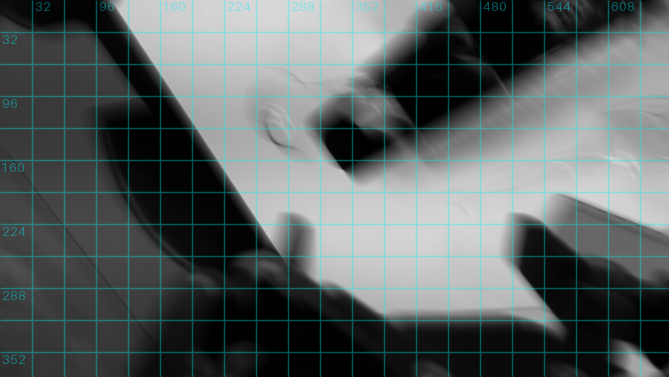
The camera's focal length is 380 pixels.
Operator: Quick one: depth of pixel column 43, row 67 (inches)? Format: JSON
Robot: {"estimate_in": 65.6}
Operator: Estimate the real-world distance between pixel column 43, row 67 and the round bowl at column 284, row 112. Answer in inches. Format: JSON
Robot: {"estimate_in": 75.8}
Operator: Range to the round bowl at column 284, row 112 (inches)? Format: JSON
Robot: {"estimate_in": 10.6}
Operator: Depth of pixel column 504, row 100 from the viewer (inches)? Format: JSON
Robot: {"estimate_in": 14.1}
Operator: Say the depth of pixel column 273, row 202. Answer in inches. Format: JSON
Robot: {"estimate_in": 25.2}
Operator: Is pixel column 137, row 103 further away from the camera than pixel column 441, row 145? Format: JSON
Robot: {"estimate": true}
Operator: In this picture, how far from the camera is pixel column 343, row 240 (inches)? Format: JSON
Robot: {"estimate_in": 23.0}
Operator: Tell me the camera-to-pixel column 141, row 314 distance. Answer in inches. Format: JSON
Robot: {"estimate_in": 61.2}
